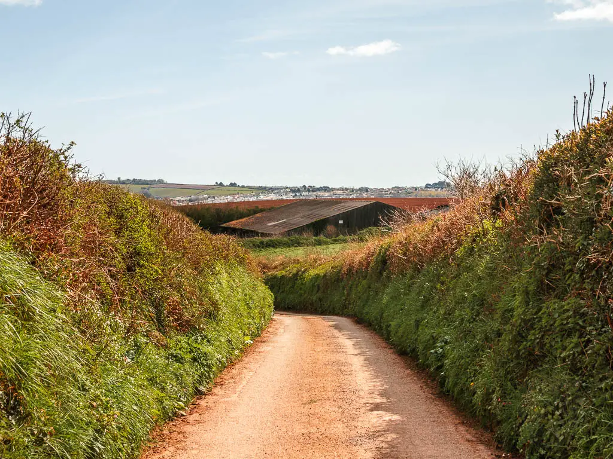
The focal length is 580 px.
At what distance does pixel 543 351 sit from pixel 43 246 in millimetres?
5983

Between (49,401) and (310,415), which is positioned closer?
(49,401)

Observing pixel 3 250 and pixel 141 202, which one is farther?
pixel 141 202

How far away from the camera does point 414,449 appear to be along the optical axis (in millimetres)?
7016

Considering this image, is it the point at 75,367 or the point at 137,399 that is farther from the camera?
the point at 137,399

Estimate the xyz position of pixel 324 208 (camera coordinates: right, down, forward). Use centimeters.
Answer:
(203, -237, 6462)

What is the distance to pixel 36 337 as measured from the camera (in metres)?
5.24

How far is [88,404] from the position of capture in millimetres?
5770

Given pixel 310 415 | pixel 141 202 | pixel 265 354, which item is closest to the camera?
pixel 310 415

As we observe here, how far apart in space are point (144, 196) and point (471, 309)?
26.7 feet

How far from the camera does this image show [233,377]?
11594mm

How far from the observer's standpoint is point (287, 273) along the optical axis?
42281 mm

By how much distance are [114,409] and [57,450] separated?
1.28 m

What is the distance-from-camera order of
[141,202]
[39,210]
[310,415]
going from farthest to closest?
[141,202]
[310,415]
[39,210]

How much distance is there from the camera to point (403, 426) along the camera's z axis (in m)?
7.96

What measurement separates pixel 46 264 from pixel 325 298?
94.1ft

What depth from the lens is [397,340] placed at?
15016 mm

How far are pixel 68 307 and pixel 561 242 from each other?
5774mm

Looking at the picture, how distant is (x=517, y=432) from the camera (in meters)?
6.72

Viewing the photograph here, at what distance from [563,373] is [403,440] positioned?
7.34ft

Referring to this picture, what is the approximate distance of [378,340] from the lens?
17578 mm

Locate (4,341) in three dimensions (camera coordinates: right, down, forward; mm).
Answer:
(-2438, 906, 4688)

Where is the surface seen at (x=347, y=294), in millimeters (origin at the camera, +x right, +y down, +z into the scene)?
(2115, 3382, 29953)
